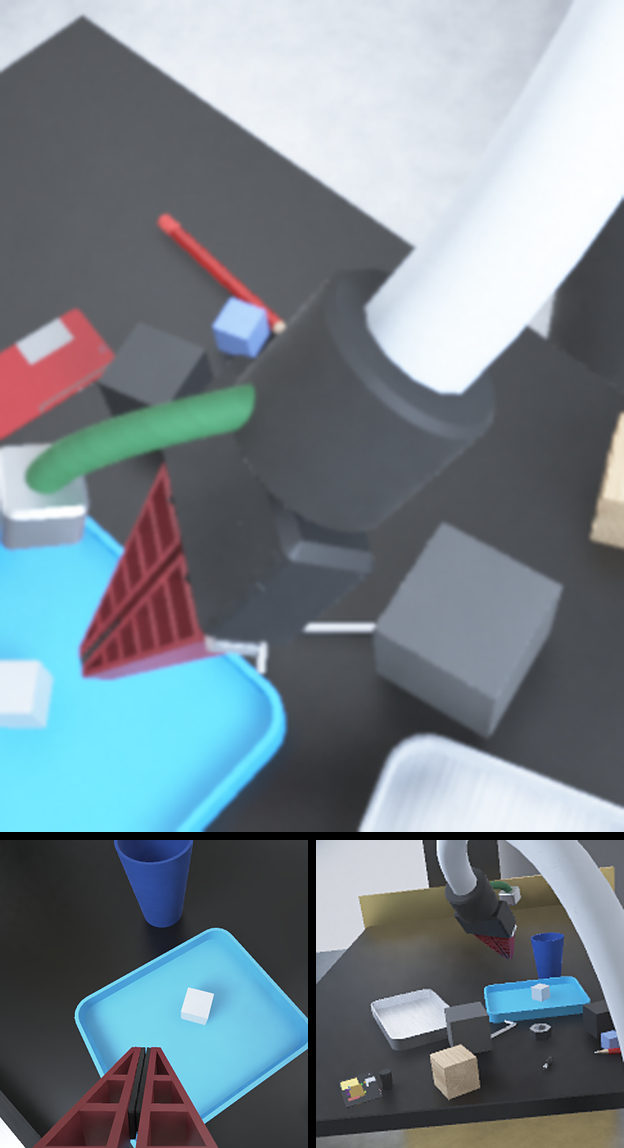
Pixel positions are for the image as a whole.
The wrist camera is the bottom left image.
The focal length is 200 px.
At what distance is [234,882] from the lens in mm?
278

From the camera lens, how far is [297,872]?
0.27m

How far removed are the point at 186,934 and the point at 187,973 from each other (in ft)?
0.19

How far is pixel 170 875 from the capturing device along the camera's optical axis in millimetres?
190

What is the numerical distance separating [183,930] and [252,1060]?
17.4 centimetres

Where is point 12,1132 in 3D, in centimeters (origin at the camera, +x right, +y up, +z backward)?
(-11.8, -11.7, -17.7)

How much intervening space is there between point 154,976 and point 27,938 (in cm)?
18.2

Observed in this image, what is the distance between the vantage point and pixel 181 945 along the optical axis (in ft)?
0.75

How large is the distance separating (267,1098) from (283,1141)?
3.5 cm

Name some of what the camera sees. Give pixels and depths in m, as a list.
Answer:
- cup (157, 877): 0.189 m
- cube (196, 1005): 0.188 m
- tray (197, 1051): 0.197 m

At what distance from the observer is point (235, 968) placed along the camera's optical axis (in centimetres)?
22.5

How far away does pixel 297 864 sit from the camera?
0.28m

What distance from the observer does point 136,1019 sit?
0.718 ft

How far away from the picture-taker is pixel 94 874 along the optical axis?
31.8 cm

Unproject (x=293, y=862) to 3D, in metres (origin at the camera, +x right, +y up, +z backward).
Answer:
(0.202, 0.190, -0.279)
